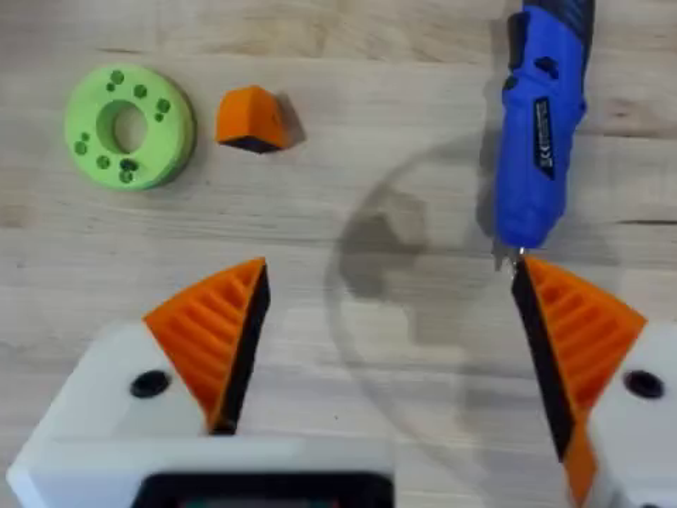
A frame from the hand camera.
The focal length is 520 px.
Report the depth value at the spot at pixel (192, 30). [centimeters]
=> 38.3
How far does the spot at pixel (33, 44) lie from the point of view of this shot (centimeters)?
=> 40.3
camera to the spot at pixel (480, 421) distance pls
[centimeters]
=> 38.3
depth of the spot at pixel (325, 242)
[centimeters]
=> 38.6
